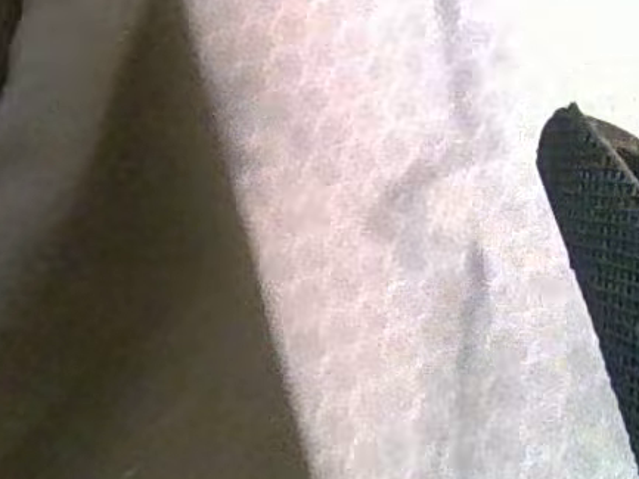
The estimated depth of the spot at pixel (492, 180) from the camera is 19.3 cm.
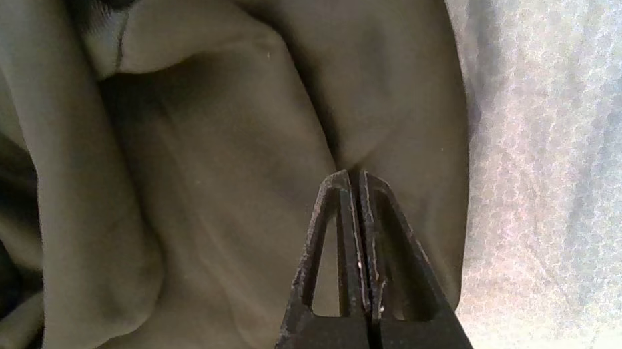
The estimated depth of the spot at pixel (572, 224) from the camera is 22.9 cm.
